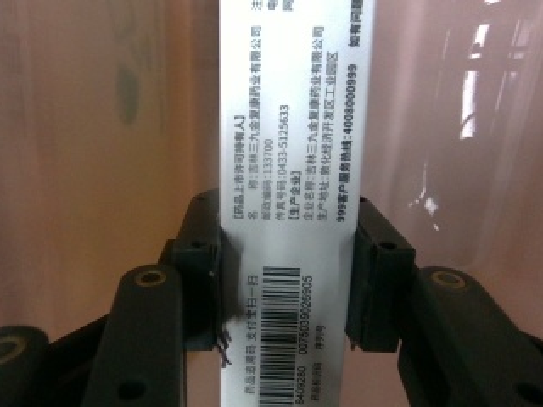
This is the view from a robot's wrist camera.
Q: In this image, which is closer: the spot at pixel (403, 99) or the spot at pixel (235, 194)?
A: The spot at pixel (235, 194)
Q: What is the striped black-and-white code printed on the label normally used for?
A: It is normally scanned to identify or trace a product.
Q: depth of the spot at pixel (284, 190)
Round it. Write numbers in words.
A: Eight centimetres
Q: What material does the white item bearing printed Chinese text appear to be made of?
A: Cardboard or paperboard
Q: Looking at this photo, is the white medicine carton seen at (289, 160) farther from the camera than the spot at pixel (406, 133)? Reply YES or NO.
A: NO
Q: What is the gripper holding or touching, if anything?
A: A white box with printed text
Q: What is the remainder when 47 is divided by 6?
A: 5
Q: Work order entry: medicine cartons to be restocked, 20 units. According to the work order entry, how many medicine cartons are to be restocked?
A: 20 units
